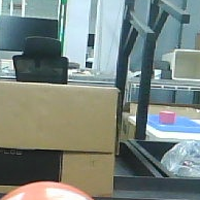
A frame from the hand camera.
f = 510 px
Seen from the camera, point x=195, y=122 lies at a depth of 100 in.
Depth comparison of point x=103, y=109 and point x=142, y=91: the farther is point x=142, y=91.
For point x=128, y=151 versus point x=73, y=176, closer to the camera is point x=73, y=176.
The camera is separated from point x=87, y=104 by 39 in.
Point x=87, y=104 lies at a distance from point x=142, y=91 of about 39 in.
